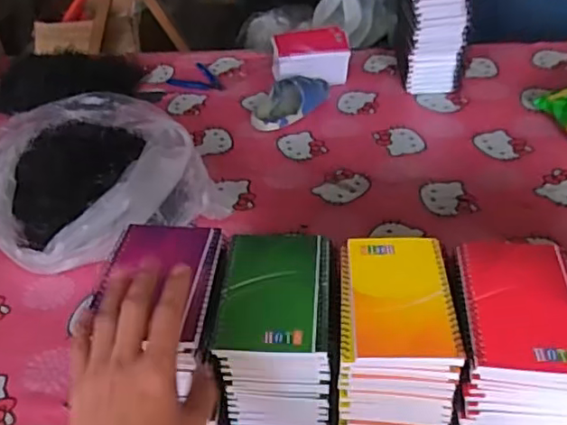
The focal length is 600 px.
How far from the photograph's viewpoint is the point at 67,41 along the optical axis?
268.2 centimetres

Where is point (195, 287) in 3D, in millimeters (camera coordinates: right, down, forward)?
(-73, 62, 499)

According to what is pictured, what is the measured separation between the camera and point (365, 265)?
533mm

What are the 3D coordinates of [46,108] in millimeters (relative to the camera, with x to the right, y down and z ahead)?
(-400, -175, 1006)

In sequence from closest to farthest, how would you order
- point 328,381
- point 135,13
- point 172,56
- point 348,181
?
point 328,381, point 348,181, point 172,56, point 135,13

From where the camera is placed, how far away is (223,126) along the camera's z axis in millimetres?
1089

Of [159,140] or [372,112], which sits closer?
[159,140]

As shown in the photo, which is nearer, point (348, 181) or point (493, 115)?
point (348, 181)

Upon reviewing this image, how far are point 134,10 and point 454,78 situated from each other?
1.798 metres

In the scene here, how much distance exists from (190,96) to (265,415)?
0.784m

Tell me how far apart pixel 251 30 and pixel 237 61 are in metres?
1.523

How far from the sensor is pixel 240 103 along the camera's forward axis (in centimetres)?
114.3

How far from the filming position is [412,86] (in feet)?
3.677

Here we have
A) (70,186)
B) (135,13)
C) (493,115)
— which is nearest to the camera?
(70,186)

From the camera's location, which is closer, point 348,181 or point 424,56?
point 348,181

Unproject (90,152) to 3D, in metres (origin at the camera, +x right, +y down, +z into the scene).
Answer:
(-0.282, -0.089, 0.875)

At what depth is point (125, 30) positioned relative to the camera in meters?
2.596

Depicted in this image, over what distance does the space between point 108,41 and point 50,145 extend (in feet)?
6.105

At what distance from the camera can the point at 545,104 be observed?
1.044 metres

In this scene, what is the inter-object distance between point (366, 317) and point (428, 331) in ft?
0.163

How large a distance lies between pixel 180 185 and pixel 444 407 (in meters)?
0.517

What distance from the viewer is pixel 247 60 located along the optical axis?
1.288 meters

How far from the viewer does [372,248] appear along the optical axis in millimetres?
546
